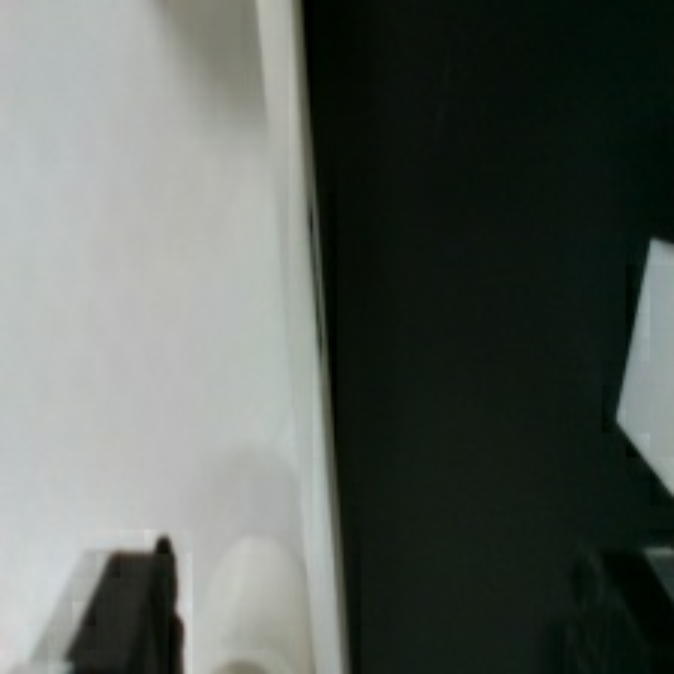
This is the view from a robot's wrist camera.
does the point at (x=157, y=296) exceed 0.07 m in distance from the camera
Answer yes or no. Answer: yes
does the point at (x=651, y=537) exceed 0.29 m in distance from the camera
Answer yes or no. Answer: no
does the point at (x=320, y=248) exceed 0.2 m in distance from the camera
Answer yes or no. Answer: no
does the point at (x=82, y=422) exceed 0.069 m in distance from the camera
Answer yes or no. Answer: yes
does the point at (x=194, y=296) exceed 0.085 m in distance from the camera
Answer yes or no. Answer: yes
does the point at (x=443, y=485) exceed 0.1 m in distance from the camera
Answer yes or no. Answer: yes
